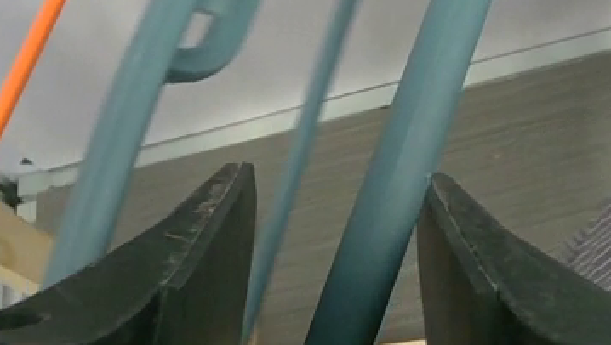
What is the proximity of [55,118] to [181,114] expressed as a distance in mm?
111

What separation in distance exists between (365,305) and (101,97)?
562 millimetres

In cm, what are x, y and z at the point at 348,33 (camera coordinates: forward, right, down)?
(59.5, 3.5, -11.5)

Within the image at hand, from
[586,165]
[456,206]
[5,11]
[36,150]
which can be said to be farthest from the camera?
[36,150]

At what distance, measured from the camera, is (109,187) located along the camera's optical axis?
13.8cm

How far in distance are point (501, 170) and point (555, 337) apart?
0.572m

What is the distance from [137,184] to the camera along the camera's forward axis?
2.294 ft

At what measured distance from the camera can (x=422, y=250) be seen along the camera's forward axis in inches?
5.02

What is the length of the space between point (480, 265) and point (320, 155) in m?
0.573

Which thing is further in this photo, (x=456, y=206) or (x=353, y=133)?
(x=353, y=133)

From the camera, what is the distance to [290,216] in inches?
25.37

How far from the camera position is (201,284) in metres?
0.095

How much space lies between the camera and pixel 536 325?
0.070 m

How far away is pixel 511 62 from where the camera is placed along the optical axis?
654 mm

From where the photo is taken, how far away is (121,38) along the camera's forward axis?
584mm

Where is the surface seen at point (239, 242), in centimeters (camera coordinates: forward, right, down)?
(12.5, -1.1, 1.1)
